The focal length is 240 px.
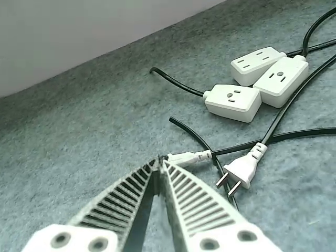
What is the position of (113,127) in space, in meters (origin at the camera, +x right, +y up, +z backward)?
(-0.070, -0.002, -0.302)

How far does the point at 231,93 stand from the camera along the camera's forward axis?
0.231 metres

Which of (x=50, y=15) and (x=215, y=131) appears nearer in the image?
(x=215, y=131)

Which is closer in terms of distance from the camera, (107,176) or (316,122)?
(316,122)

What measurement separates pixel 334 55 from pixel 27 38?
18.20 inches

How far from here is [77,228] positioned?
0.073 meters

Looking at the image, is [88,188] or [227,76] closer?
[88,188]

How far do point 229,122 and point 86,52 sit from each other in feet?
1.084

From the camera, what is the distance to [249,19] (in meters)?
0.335

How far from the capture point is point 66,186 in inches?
10.57

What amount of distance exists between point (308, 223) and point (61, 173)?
256mm

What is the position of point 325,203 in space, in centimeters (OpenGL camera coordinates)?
(10.8, -5.3, -16.1)

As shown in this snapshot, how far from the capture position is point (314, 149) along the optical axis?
0.611 ft

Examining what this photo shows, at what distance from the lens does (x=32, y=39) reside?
0.422m

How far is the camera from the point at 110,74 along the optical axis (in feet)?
1.293

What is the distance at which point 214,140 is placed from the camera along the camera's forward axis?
228 mm

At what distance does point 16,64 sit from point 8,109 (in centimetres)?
8.9
